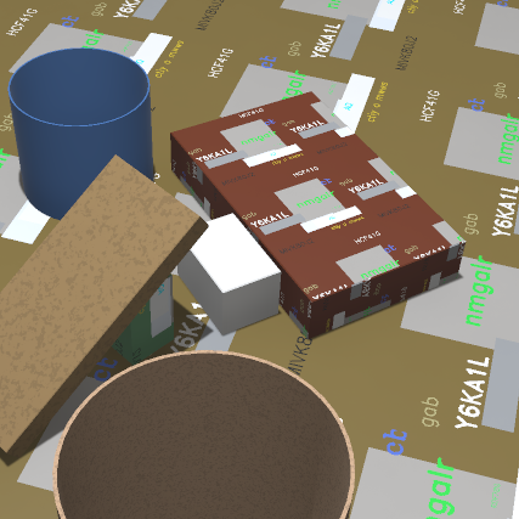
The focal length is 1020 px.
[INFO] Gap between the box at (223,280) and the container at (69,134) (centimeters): 7.7
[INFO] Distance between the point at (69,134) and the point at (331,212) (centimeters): 19.2
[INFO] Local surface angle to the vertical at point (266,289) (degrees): 0
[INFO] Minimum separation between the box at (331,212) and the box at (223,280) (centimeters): 0.5
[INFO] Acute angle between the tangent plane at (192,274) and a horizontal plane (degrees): 90
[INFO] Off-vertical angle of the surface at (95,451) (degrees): 0
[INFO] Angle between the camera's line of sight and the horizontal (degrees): 43
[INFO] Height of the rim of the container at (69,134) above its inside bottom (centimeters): 8.4
